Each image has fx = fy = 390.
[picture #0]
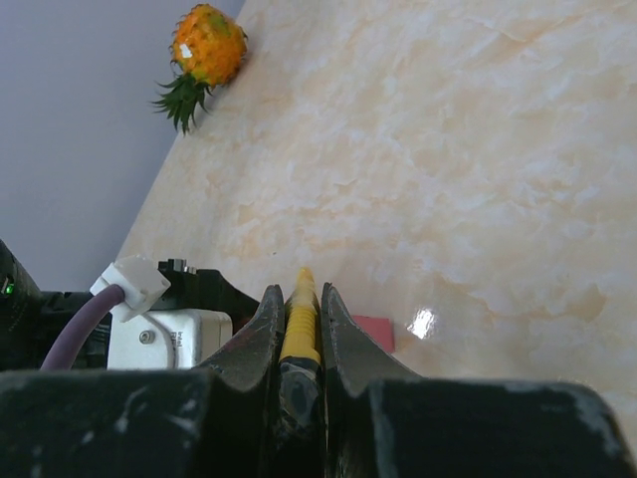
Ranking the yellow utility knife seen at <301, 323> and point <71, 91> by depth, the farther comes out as point <71, 91>.
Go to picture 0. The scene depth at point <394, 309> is 285 millimeters.
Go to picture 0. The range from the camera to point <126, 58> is 665 millimeters.
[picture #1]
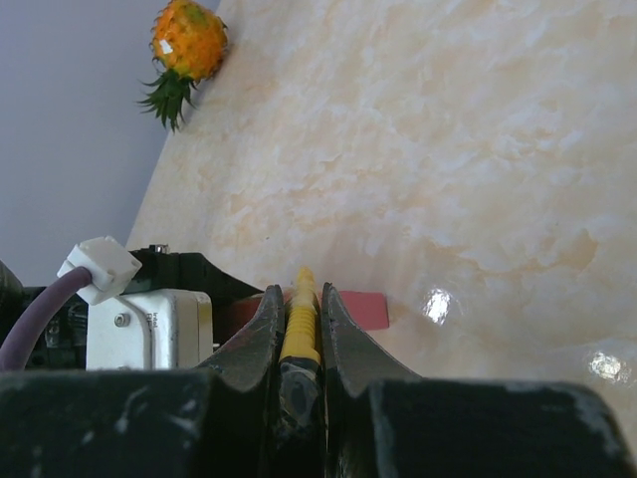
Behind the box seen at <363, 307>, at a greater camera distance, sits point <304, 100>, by 157 millimeters.
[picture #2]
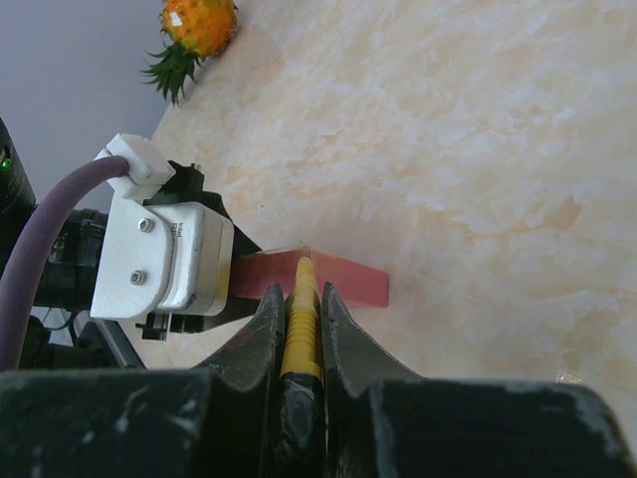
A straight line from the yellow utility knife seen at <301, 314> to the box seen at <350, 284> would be 134 millimeters long.
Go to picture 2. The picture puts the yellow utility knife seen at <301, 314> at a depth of 116 millimeters.
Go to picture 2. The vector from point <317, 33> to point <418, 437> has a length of 499 millimeters.
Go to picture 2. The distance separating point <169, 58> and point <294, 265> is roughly 534 millimeters.
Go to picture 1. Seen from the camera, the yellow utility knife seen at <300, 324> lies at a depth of 108 millimeters.
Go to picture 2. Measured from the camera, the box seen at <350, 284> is 248 millimeters away.
